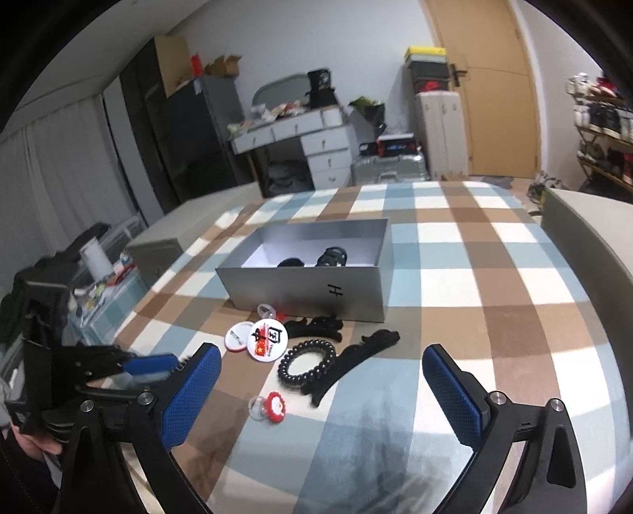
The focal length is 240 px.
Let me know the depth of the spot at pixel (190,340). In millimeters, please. 266 mm
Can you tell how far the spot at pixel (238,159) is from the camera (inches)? 75.6 in
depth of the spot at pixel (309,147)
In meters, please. 1.641 m
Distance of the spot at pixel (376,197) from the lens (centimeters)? 50.7 cm
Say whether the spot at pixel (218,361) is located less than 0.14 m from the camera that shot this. yes
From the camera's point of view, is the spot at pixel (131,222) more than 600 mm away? yes
